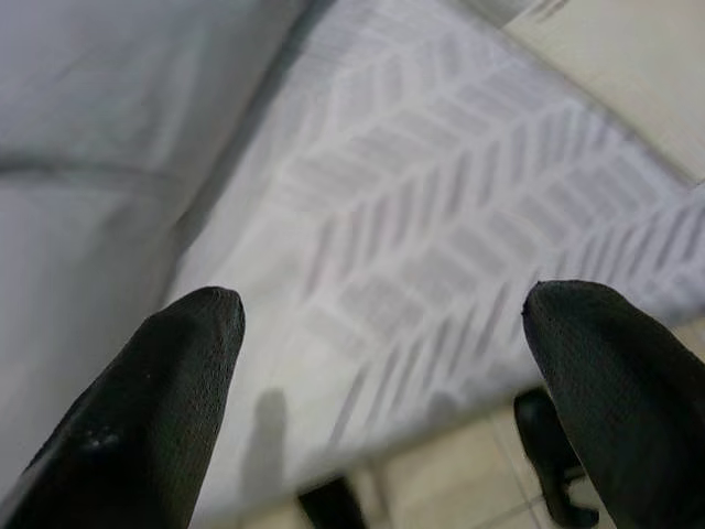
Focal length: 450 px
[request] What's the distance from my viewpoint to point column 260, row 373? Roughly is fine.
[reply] 17 cm.
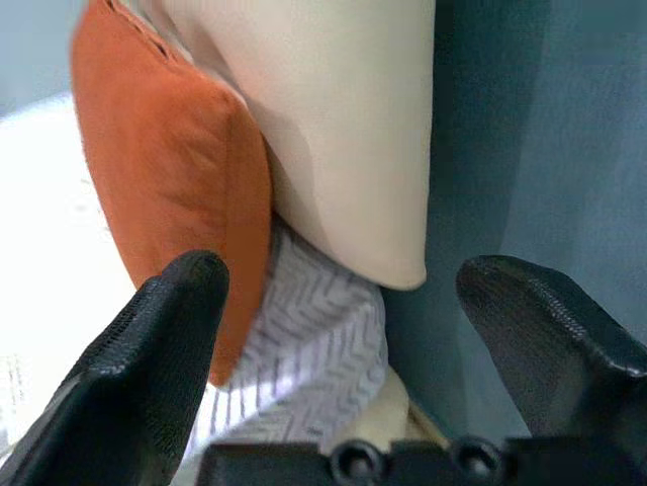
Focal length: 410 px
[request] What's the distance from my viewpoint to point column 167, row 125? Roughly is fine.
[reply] 22 cm.
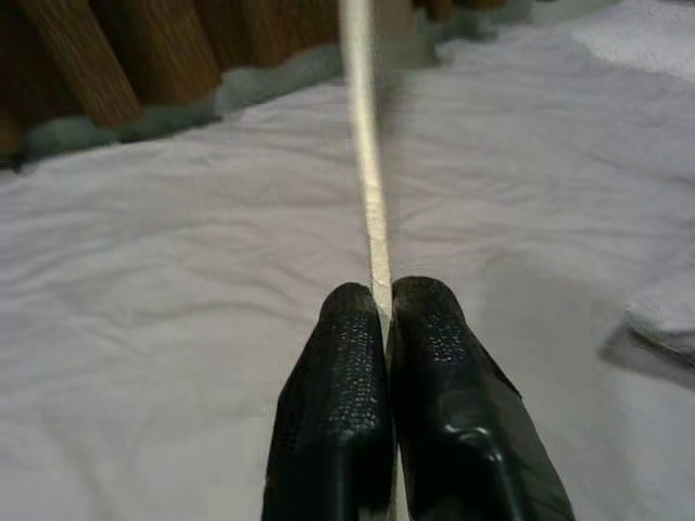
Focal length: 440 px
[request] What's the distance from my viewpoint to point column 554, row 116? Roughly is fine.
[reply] 63 cm.
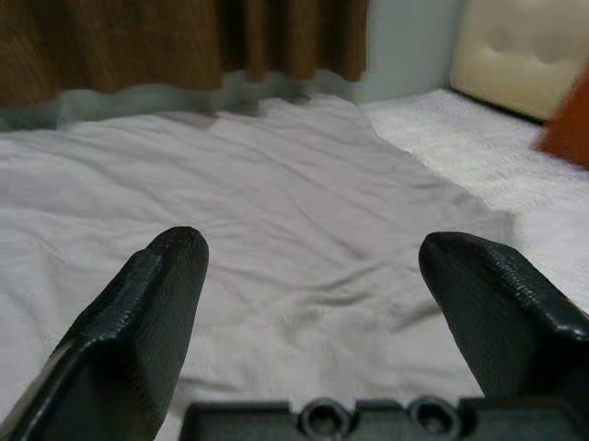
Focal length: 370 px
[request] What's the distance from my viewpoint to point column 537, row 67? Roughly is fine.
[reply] 85 cm.
